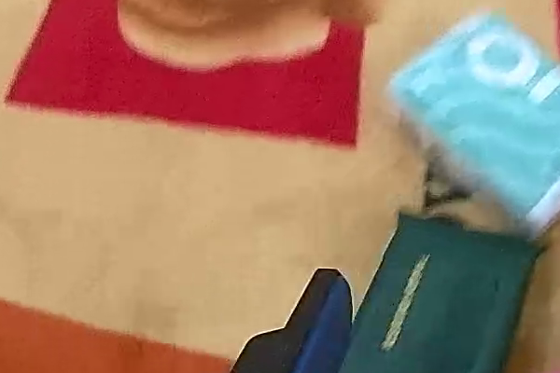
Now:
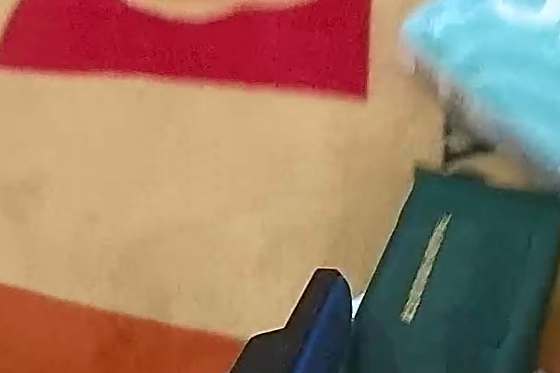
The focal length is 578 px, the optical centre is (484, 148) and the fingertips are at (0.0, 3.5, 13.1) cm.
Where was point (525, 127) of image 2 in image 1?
[498, 178]
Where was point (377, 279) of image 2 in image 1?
[362, 313]
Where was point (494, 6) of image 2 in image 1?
[471, 67]
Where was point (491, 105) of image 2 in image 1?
[469, 158]
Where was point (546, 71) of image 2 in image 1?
[517, 128]
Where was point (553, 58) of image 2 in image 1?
[523, 116]
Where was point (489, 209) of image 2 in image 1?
[464, 251]
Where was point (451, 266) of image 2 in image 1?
[428, 301]
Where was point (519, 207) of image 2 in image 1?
[490, 250]
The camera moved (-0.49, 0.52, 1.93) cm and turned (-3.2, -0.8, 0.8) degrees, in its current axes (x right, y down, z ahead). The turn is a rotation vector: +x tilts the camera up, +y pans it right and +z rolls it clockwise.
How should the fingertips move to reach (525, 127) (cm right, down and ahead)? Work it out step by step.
Same point in image 1: (498, 178)
Lens distortion: small
Corrected for the turn = (498, 178) rotated by (3.2, 0.8, -0.8) degrees = (506, 145)
Disparity in x = 506 - 525 = -19 px
Pixels from centre = 506 - 484 = 22 px
Depth = (focal length · move right - pixels from centre · move ahead) / disparity = (578 · (-0.49) - 22 · 1.93) / (-19) = (-283.22 - 42.46) / (-19) = -325.68 / (-19) = 17.1 cm
Right of the camera = (x - centre x) · depth / focal length = (525 - 484) · 17.1 / 578 = 1.2 cm
Down from the camera = (y - centre y) · depth / focal length = (127 - 148) · 17.1 / 578 = -0.6 cm
From the fingertips = (right, down, depth) - fingertips = (1.2, -0.6, 17.1) - (0.0, 3.5, 13.1) = (1.2, -4.1, 4.0) cm
Between the fingers? no
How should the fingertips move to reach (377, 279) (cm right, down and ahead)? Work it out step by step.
Same point in image 1: (362, 313)
Lens distortion: small
Corrected for the turn = (362, 313) rotated by (3.2, 0.8, -0.8) degrees = (374, 280)
Disparity in x = 374 - 377 = -3 px, too small to triangulate
Depth by eye ≈ 14.1 cm
Right of the camera = (x - centre x) · depth / focal length = (377 - 484) · 14.1 / 578 = -2.6 cm
Down from the camera = (y - centre y) · depth / focal length = (279 - 148) · 14.1 / 578 = 3.2 cm
From the fingertips = (right, down, depth) - fingertips = (-2.6, 3.2, 14.1) - (0.0, 3.5, 13.1) = (-2.6, -0.3, 1.0) cm
Between the fingers? maybe
